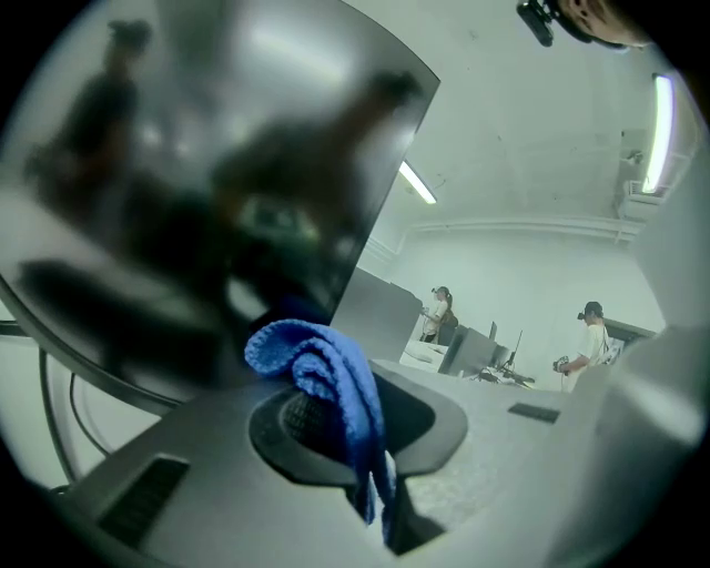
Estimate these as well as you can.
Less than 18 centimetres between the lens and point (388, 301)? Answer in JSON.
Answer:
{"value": false}
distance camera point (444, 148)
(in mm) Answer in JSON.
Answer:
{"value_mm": 1974}
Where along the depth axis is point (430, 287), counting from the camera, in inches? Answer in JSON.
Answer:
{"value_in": 126.4}
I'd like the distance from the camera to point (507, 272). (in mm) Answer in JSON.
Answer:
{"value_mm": 2156}
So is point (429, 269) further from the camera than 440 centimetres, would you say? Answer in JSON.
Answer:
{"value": false}
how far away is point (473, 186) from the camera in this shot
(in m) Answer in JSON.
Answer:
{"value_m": 2.376}
